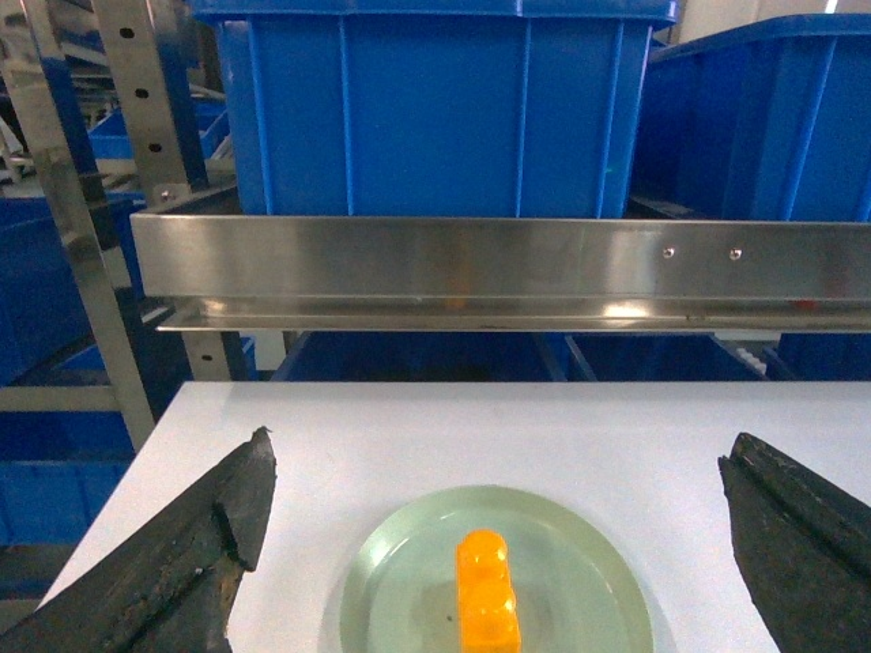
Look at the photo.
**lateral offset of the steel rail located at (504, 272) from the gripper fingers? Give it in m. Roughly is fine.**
0.04 meters right

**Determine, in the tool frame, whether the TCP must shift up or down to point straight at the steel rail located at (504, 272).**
Down

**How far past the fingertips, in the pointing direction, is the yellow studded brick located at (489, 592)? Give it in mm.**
About 110 millimeters

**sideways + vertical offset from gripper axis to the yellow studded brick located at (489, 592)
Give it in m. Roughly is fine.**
0.02 meters right, 0.20 meters down

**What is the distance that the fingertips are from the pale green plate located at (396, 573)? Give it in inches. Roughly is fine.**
About 11 inches

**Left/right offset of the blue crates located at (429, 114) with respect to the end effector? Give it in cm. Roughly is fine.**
2 centimeters left

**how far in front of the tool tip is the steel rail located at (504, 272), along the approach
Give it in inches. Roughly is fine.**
About 13 inches

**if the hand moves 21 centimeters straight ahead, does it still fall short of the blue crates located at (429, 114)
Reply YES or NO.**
YES

